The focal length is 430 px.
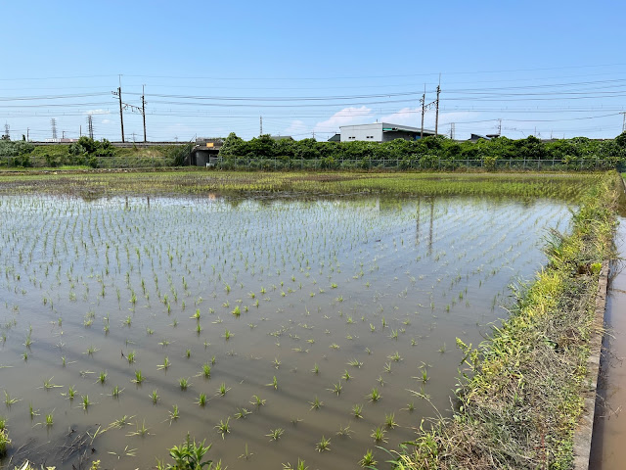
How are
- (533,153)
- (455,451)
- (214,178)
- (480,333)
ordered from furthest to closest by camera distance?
(533,153) > (214,178) > (480,333) > (455,451)

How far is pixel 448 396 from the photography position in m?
3.28

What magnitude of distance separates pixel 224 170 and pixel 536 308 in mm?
34450

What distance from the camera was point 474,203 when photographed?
15422 mm

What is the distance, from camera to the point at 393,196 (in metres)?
17.6

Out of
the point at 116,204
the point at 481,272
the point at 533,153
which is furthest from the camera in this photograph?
the point at 533,153

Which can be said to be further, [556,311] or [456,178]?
[456,178]

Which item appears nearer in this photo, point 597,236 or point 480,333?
point 480,333

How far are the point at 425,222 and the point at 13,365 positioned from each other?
30.7ft

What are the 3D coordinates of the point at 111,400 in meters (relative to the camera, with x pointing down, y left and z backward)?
(1.26, 1.53, -3.23)

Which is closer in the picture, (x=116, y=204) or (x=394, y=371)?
(x=394, y=371)

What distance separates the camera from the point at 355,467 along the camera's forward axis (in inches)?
102

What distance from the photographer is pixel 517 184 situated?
23625 mm

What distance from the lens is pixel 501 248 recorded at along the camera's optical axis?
8266mm

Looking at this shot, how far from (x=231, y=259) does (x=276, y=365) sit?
12.5 feet

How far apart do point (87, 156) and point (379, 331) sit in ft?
135

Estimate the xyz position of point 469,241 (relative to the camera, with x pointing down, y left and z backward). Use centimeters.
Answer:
(13, -330, -895)

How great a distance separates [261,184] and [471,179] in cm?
1394

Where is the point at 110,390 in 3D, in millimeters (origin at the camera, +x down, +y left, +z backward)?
(1229, 1609, -3373)

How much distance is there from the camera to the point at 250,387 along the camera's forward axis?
342cm

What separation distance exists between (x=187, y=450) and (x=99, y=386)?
5.96 feet

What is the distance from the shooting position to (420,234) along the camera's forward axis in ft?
31.3

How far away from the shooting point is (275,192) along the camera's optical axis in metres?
19.5
